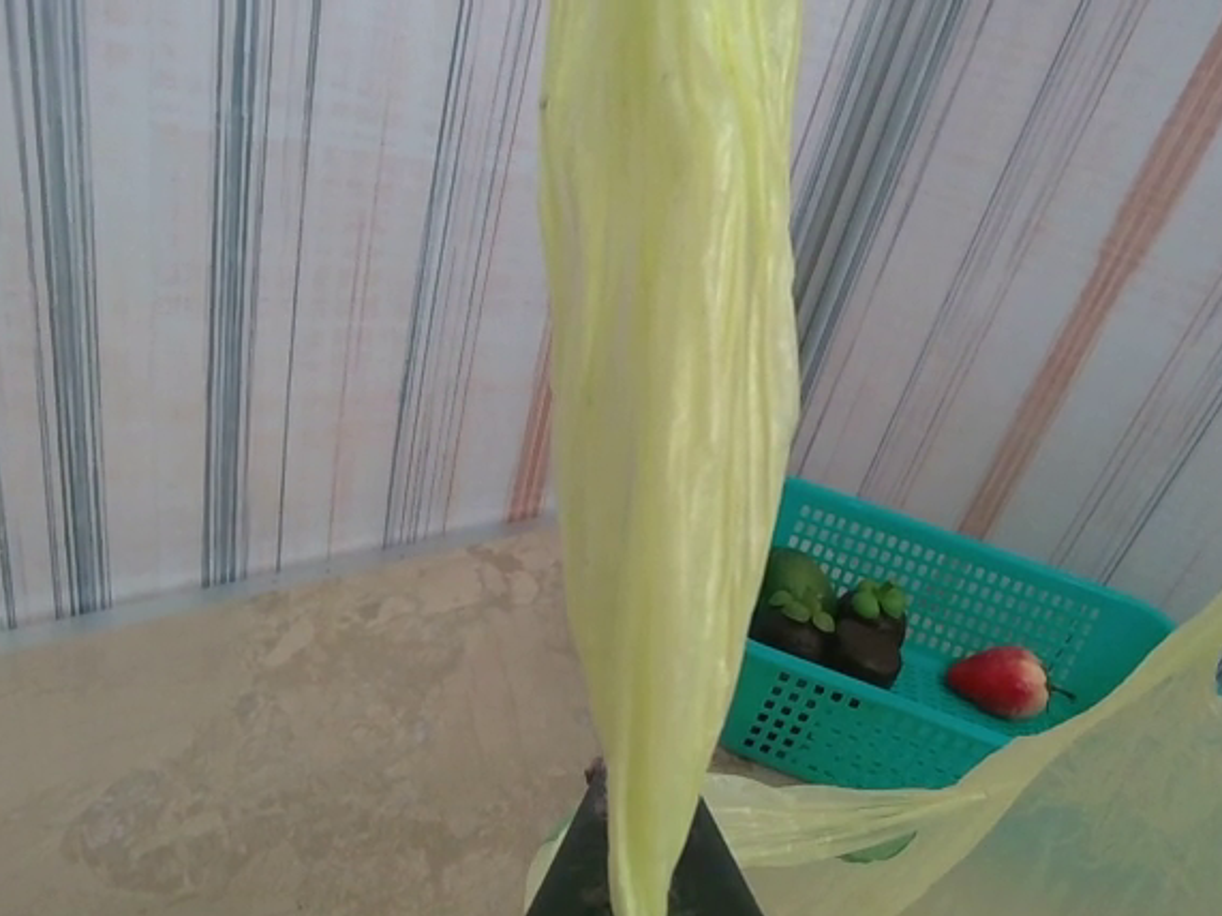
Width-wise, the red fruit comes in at 0.055 m.
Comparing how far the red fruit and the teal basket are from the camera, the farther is the red fruit.
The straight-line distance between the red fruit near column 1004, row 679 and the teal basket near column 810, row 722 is 0.228 m.
